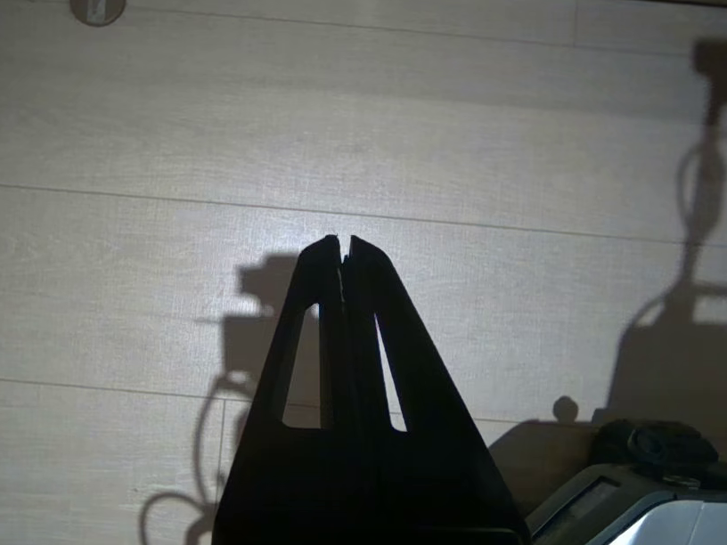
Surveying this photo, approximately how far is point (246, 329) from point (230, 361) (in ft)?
0.12

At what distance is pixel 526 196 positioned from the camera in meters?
0.62

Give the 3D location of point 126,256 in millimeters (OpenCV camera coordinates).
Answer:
(-241, -17, 564)

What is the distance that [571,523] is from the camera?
15.53 inches

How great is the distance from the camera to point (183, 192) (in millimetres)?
576

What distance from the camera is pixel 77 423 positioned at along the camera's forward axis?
54.8 centimetres

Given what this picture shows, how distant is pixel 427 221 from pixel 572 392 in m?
0.23

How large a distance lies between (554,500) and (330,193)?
34.0 cm

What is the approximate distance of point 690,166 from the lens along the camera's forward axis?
645 millimetres

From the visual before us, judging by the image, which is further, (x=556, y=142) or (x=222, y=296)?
(x=556, y=142)

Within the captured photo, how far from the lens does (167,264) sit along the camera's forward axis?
1.867ft

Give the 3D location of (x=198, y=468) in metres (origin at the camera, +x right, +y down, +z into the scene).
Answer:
(-0.166, 0.197, 0.561)

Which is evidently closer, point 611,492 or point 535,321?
point 611,492

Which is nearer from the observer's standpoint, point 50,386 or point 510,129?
point 50,386

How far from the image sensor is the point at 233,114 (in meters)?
0.59

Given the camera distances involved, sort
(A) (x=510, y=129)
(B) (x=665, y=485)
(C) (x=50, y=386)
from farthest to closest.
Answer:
(A) (x=510, y=129), (C) (x=50, y=386), (B) (x=665, y=485)

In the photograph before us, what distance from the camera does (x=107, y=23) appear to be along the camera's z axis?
22.59 inches

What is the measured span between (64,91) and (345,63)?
291 mm

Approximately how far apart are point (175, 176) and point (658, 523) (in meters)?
0.49

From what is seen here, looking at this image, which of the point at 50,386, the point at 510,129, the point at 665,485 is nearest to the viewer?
the point at 665,485

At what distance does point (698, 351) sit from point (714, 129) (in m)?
0.23

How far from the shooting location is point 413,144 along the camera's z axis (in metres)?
0.61

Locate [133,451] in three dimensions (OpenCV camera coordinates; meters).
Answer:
(-0.231, 0.180, 0.554)
